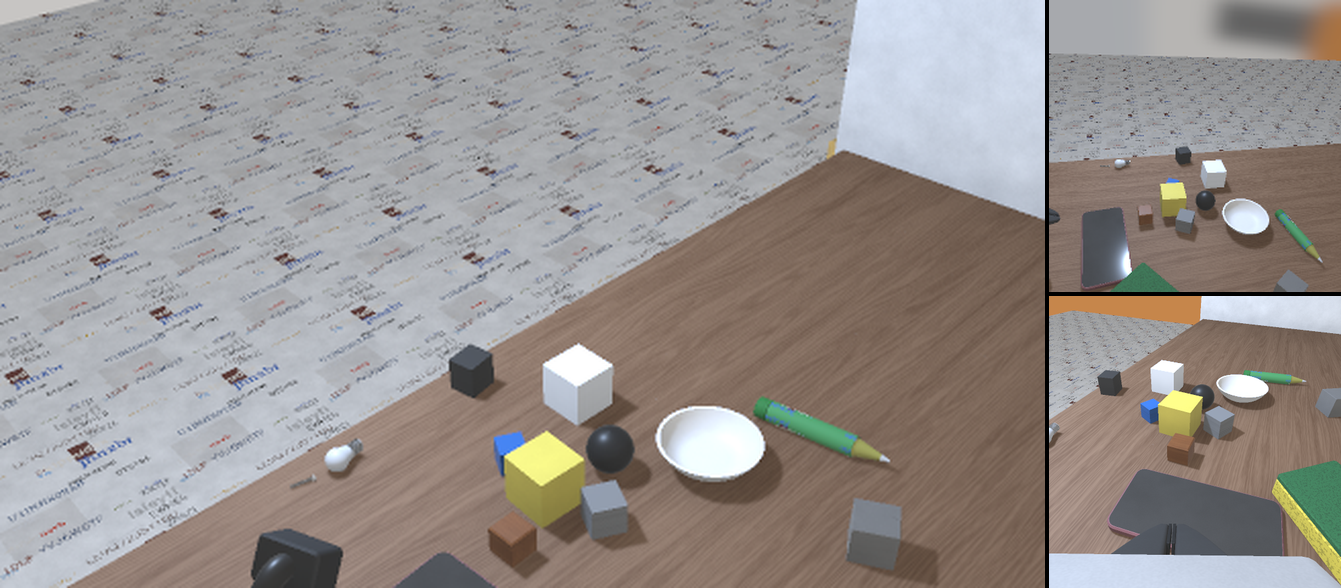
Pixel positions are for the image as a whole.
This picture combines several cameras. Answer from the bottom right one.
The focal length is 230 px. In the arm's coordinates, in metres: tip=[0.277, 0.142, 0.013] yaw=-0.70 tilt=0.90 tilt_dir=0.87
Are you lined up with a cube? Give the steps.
Cube: pixel (1180, 448)
Spot straight below the gripper: (1172, 584)
Offset right in the image ≈ 0.004 m
Offset up in the image ≈ 0.125 m
Image right, in the arm's axes = (cos(yaw), sin(yaw)) = (cos(-0.70), sin(-0.70)) = (0.765, -0.644)
Image up, in the arm's axes = (-sin(yaw), cos(yaw)) = (0.644, 0.765)
Move = offset right × image right + offset up × image up = 0.004 × (0.765, -0.644) + 0.125 × (0.644, 0.765) = (0.084, 0.093) m
New position = tip + move = (0.277, 0.142) + (0.084, 0.093) = (0.361, 0.235) m
Distance to move = √(0.084² + 0.093²) = 0.125 m
Lined up (within 0.02 m)? 0.125 ≥ 0.02, so no
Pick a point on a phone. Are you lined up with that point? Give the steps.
Phone: pixel (1201, 511)
Spot straight below the gripper: (1172, 584)
Offset right in the image ≈ 0.025 m
Offset up in the image ≈ 0.057 m
Image right, in the arm's axes = (cos(yaw), sin(yaw)) = (cos(-0.70), sin(-0.70)) = (0.765, -0.644)
Image up, in the arm's axes = (-sin(yaw), cos(yaw)) = (0.644, 0.765)
Move = offset right × image right + offset up × image up = 0.025 × (0.765, -0.644) + 0.057 × (0.644, 0.765) = (0.056, 0.028) m
New position = tip + move = (0.277, 0.142) + (0.056, 0.028) = (0.333, 0.170) m
Distance to move = √(0.056² + 0.028²) = 0.063 m
Lined up (within 0.02 m)? 0.063 ≥ 0.02, so no
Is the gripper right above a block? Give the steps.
Block: pixel (1180, 413)
Spot straight below the gripper: (1172, 584)
Offset right in the image ≈ 0.002 m
Offset up in the image ≈ 0.174 m
Image right, in the arm's axes = (cos(yaw), sin(yaw)) = (cos(-0.70), sin(-0.70)) = (0.765, -0.644)
Image up, in the arm's axes = (-sin(yaw), cos(yaw)) = (0.644, 0.765)
Move = offset right × image right + offset up × image up = 0.002 × (0.765, -0.644) + 0.174 × (0.644, 0.765) = (0.114, 0.132) m
New position = tip + move = (0.277, 0.142) + (0.114, 0.132) = (0.391, 0.274) m
Distance to move = √(0.114² + 0.132²) = 0.174 m
Lined up (within 0.02 m)? 0.174 ≥ 0.02, so no
